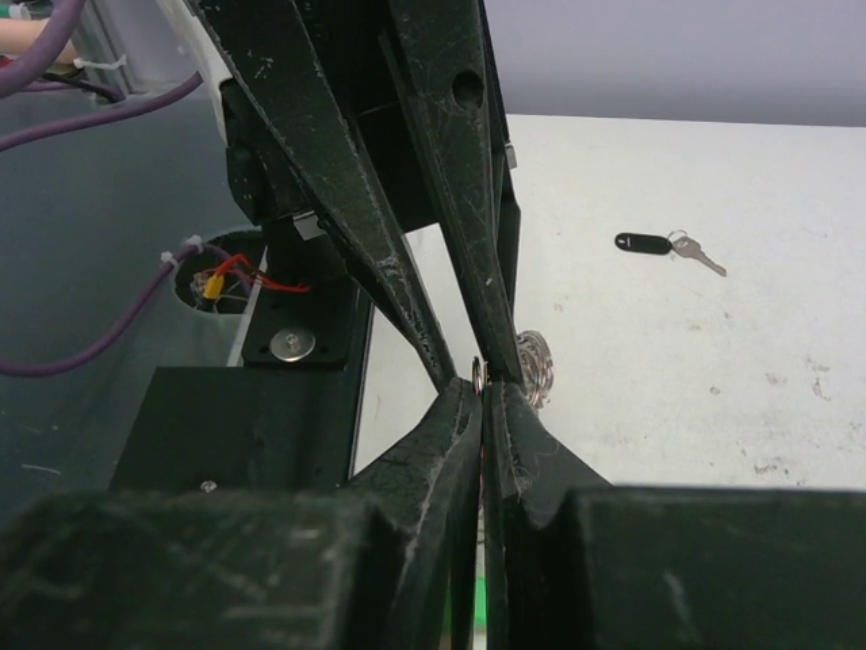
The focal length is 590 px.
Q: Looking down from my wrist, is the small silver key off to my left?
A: No
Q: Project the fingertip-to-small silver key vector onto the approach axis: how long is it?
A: Roughly 293 millimetres.
